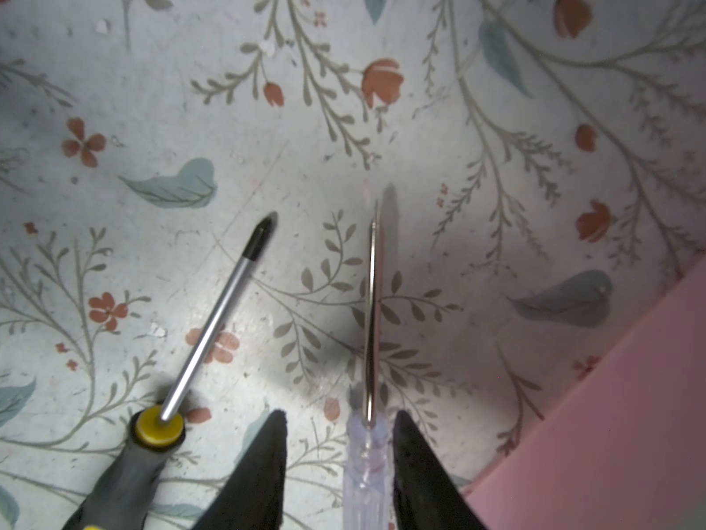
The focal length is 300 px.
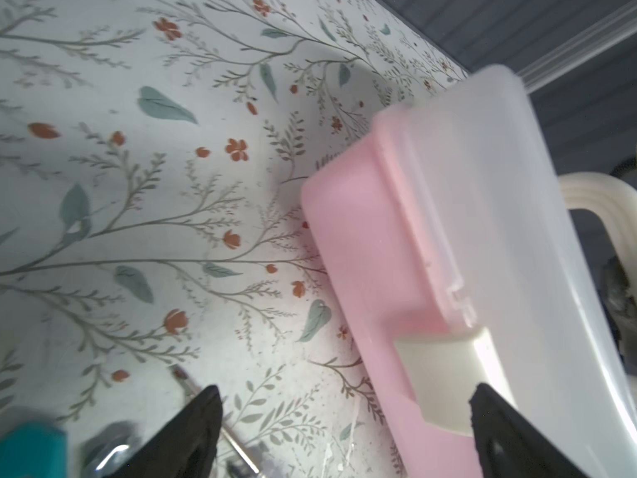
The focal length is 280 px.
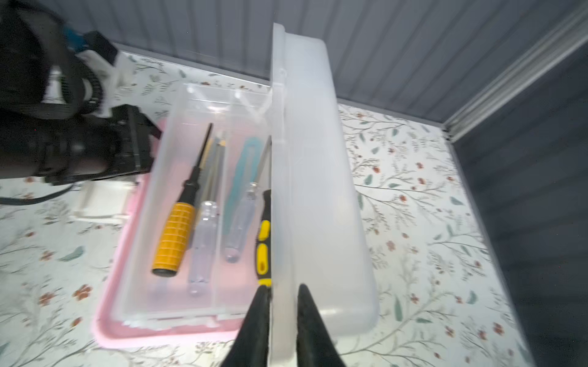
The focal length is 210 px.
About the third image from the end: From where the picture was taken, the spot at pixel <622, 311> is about 10.5 centimetres away.
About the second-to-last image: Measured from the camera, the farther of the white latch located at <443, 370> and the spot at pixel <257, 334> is the spot at pixel <257, 334>.
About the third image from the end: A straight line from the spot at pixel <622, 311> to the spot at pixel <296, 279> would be 11.0 centimetres long.
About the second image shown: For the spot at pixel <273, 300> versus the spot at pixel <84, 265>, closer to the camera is the spot at pixel <84, 265>.
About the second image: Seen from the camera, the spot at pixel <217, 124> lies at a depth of 19.8 centimetres.
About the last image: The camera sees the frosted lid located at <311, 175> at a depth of 14.2 centimetres.
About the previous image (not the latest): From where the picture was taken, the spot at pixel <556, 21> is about 46.9 centimetres away.
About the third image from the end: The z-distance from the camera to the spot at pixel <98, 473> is 11.4 centimetres.
